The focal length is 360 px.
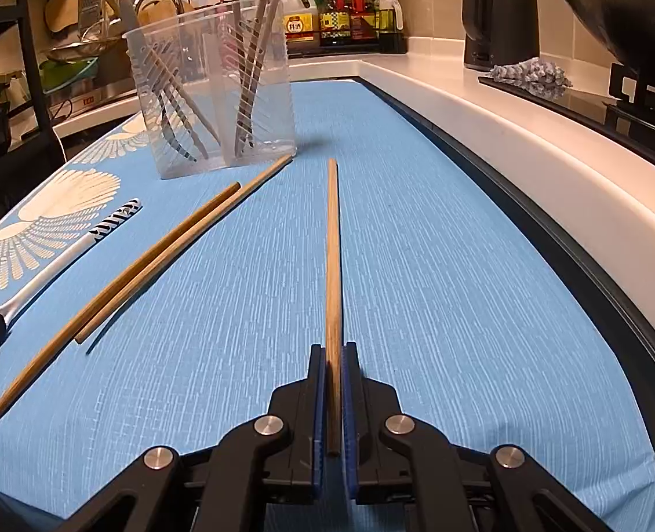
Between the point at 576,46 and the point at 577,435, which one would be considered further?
the point at 576,46

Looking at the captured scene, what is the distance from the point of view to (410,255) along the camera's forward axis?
0.607 ft

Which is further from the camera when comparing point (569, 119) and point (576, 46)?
point (576, 46)

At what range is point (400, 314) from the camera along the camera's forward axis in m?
0.151

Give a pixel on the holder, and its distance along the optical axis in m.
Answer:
[217, 89], 0.279 m

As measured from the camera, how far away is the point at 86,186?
33.5 cm

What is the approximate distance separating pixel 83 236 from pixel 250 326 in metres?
0.195

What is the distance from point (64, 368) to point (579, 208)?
0.263 m

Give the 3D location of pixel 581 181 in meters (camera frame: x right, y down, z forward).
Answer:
(0.125, -0.042, 0.139)

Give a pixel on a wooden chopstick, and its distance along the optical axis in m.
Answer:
(333, 251), 0.189 m

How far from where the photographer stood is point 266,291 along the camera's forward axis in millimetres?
169

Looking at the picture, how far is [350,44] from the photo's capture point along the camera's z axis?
1.013m

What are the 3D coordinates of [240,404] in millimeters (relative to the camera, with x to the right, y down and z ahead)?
(-31, 50, 119)

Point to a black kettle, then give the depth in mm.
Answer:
[501, 8], 440 mm

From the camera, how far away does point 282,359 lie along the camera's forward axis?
0.442 ft

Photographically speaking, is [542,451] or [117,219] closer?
[542,451]

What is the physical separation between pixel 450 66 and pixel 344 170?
1.543ft

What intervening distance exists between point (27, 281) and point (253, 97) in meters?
0.244

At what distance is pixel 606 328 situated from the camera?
0.126 meters

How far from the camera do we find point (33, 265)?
0.214 m
